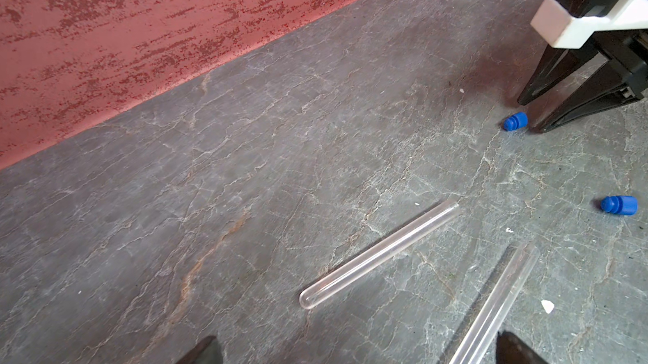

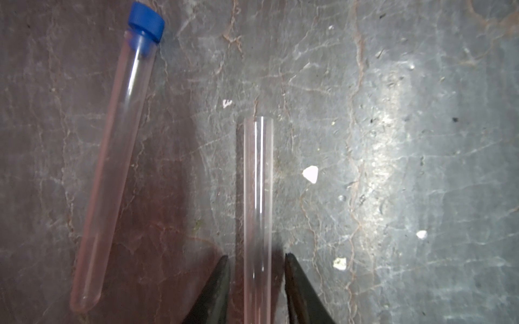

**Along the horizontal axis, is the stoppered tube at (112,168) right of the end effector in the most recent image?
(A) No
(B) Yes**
(A) No

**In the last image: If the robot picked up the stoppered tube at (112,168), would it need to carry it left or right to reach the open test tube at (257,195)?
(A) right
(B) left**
(A) right

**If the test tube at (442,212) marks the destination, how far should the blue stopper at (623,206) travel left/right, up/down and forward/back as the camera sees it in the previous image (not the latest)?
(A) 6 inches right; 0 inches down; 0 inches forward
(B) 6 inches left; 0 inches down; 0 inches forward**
(B) 6 inches left; 0 inches down; 0 inches forward

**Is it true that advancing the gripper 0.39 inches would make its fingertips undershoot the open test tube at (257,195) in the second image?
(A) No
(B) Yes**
(B) Yes

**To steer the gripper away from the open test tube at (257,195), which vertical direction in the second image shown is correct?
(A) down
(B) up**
(A) down

